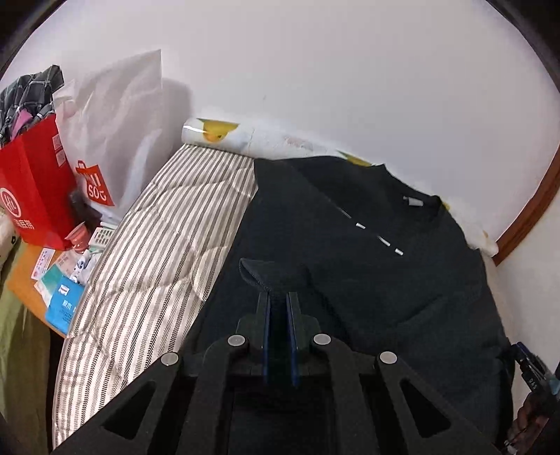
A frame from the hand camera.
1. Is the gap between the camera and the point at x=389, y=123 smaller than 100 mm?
no
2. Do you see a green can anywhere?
no
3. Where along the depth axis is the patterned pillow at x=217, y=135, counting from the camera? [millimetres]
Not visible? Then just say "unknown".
288
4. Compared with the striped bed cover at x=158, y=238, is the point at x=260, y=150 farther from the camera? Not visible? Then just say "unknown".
yes
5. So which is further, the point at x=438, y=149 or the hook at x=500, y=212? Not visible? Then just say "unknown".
unknown
